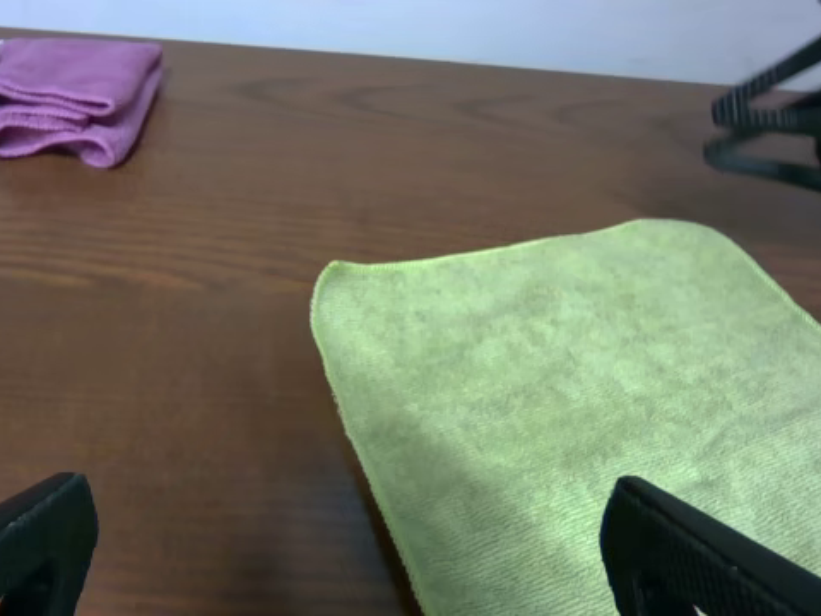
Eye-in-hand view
The alignment correction needed for the cloth at <64, 91> in the end effector's frame is 7 inches left and 2 inches up.
The scene depth at the cloth at <64, 91> is 14 inches.
